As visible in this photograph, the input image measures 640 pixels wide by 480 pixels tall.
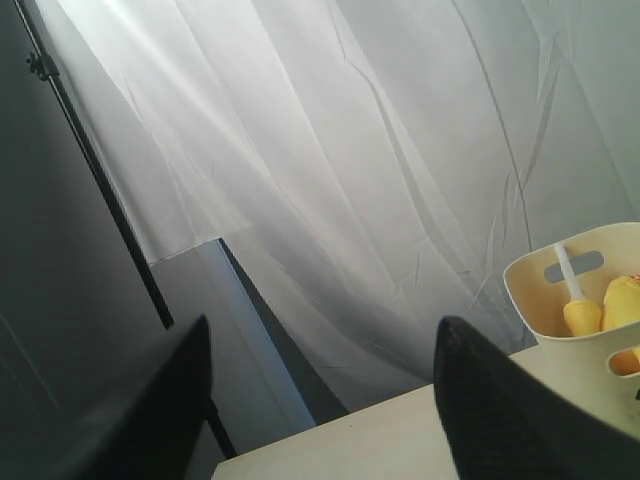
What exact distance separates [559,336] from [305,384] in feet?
2.012

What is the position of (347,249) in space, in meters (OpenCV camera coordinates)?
(0.053, 0.059, 0.905)

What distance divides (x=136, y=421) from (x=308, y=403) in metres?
1.136

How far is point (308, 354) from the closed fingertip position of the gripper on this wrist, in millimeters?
980

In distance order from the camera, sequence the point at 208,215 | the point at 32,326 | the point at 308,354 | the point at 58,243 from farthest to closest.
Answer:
the point at 32,326 > the point at 58,243 > the point at 308,354 > the point at 208,215

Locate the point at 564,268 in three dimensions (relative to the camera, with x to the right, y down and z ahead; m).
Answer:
(0.314, 0.065, 0.635)

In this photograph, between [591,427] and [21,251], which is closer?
[591,427]

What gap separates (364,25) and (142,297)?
798mm

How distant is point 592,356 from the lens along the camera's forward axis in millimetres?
448

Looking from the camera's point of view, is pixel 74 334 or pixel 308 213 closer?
pixel 308 213

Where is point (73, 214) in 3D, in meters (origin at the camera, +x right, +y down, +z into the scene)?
(-0.557, -0.007, 1.128)

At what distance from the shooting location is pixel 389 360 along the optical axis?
40.05 inches

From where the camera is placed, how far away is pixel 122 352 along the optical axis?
48.59 inches

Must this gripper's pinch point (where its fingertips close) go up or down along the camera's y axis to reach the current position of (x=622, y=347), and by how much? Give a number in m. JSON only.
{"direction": "down", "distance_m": 0.082}

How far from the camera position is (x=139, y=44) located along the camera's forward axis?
0.865 metres

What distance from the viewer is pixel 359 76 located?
2.643 feet

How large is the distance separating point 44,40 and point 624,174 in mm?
1013

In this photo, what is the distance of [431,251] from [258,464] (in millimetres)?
446

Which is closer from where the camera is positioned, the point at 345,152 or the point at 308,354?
the point at 345,152

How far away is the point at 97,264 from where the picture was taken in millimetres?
1168

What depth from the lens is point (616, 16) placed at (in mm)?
727

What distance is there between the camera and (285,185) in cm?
89.8

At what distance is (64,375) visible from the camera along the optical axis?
50.58 inches

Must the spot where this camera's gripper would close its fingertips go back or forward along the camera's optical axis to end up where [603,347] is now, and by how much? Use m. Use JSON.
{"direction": "forward", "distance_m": 0.321}

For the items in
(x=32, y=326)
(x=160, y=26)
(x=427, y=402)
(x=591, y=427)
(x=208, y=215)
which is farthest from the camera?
(x=32, y=326)

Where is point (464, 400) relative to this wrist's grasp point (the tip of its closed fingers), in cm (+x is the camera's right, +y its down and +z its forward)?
(2.7, 0.4, -2.2)

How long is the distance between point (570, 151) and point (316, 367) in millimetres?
655
